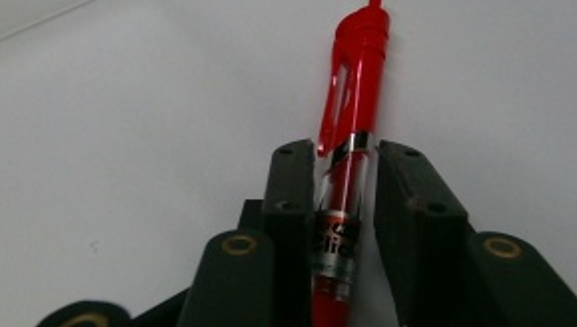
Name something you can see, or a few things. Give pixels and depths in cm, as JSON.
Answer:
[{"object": "red pen", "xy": [348, 154], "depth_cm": 9.3}]

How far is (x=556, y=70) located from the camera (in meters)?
0.128

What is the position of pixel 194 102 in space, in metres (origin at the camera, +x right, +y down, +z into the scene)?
(-0.028, -0.018, 0.131)

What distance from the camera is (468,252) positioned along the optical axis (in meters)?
0.064

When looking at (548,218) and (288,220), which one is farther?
(548,218)

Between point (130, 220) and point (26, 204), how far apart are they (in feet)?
0.099

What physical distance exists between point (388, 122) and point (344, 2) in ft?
0.160

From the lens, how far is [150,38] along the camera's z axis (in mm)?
142

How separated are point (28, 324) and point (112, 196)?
0.116ft

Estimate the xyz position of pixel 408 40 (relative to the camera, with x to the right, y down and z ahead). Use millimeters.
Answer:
(38, -39, 136)

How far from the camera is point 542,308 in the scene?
0.052 meters

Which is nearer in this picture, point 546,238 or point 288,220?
point 288,220

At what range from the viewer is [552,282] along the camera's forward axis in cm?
5.6

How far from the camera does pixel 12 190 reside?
0.401 ft

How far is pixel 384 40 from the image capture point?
127mm

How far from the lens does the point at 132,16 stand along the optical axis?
0.483 feet

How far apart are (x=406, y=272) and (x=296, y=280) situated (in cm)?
1.8

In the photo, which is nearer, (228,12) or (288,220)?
(288,220)
